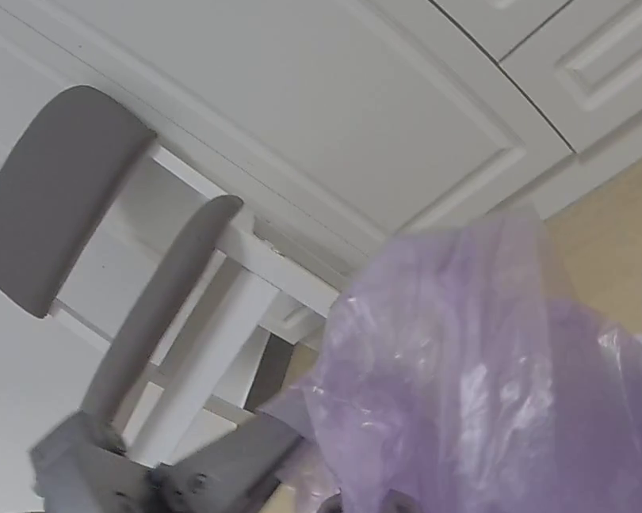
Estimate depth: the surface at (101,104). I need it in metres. 0.622 metres
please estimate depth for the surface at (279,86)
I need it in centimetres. 58.3 centimetres
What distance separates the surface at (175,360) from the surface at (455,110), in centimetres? 47.2 centimetres
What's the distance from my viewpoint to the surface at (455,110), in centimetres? 54.0 centimetres
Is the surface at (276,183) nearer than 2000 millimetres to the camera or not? yes
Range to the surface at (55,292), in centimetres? 66.2 centimetres
